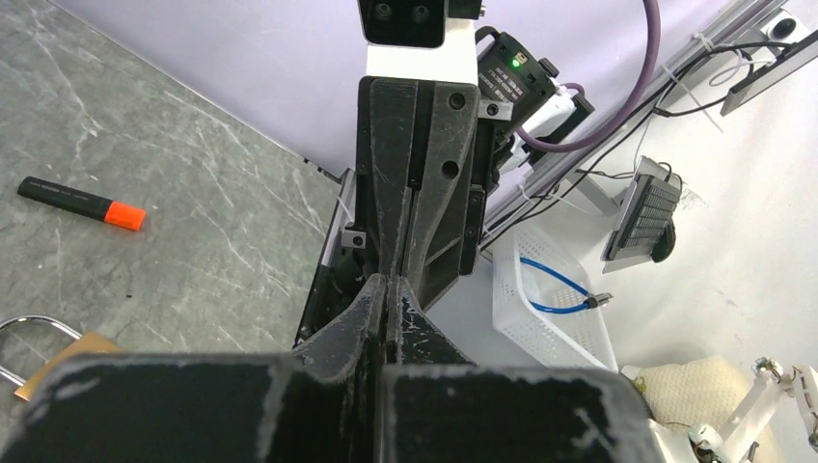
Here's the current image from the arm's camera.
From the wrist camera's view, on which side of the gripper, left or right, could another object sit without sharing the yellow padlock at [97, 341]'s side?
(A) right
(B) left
(A)
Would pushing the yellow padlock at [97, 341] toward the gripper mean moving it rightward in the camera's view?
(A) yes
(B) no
(A)
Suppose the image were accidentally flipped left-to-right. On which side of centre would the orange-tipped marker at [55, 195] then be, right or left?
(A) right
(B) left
(A)
